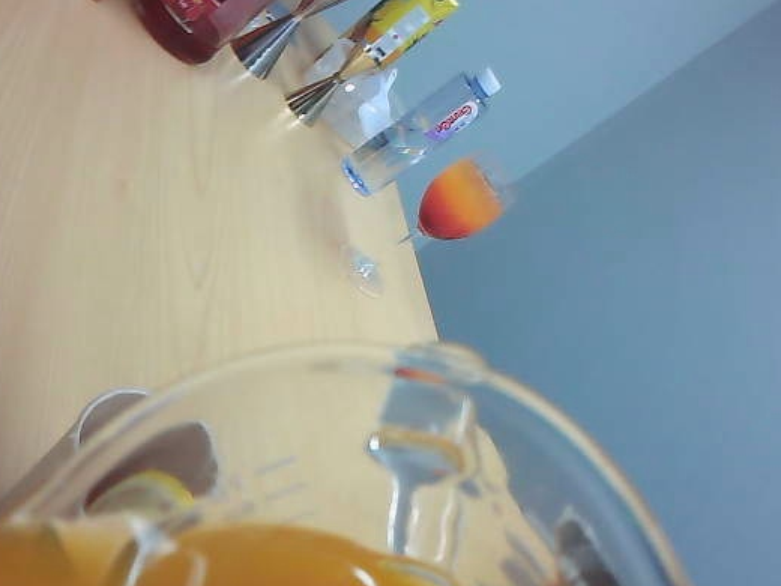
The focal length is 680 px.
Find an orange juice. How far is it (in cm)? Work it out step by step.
Location: (461, 203)
Endpoints: (420, 229), (488, 182)
Span in the image = sqrt((488 - 420)**2 + (229 - 182)**2) = 83 px
True span ~ 9.1 cm
Distance = focal length * true span / span in the image = 680 * 9.1 / 83 = 74.6 cm
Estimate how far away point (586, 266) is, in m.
2.190
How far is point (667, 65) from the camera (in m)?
2.377
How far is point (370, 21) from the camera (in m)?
1.067
